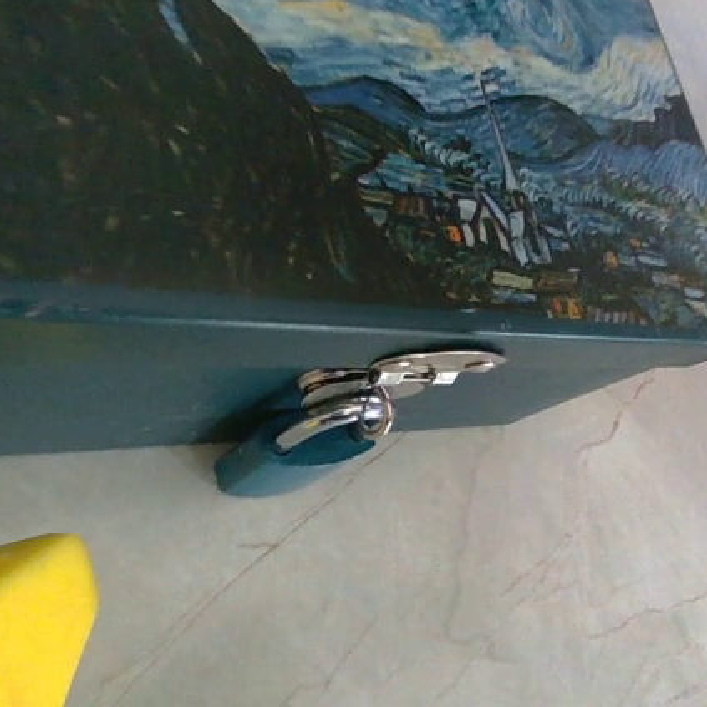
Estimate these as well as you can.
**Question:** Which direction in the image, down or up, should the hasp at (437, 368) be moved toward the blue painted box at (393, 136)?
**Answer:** Up.

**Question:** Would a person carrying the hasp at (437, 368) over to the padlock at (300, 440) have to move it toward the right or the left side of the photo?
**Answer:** Left.

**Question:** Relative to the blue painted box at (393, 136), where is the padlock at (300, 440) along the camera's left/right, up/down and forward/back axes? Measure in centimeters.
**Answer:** 1.7 centimetres left, 4.7 centimetres down and 2.3 centimetres forward.

